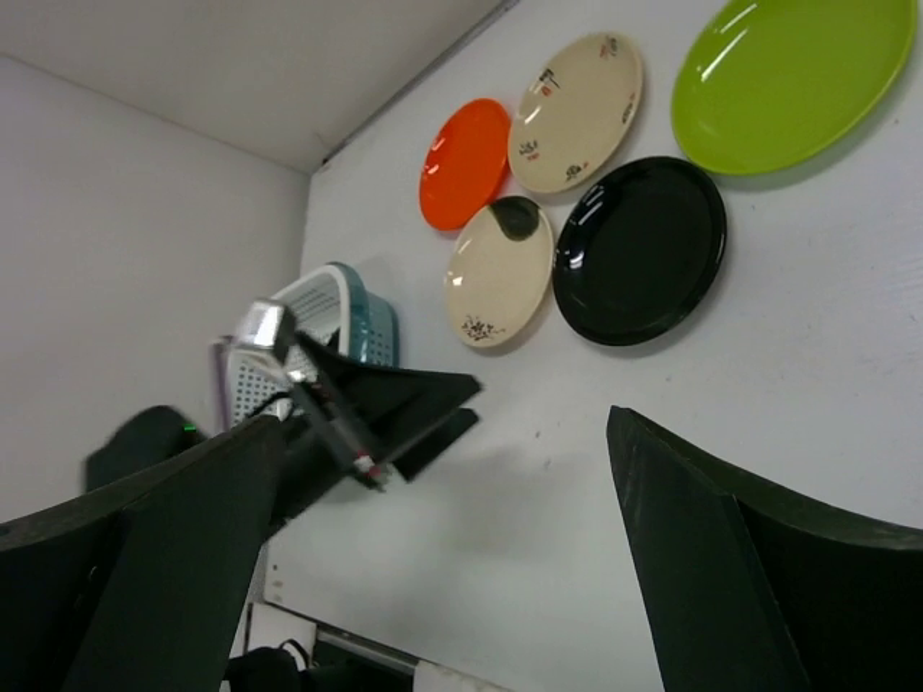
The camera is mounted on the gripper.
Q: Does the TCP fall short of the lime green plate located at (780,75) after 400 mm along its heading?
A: nope
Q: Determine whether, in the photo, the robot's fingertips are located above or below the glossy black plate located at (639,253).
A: The robot's fingertips appear below the glossy black plate located at (639,253) in the photo.
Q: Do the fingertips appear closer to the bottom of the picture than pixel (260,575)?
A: Nope.
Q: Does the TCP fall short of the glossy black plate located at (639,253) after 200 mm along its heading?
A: yep
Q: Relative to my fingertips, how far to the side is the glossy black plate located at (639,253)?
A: That's 14 cm right.
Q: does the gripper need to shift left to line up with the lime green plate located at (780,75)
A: nope
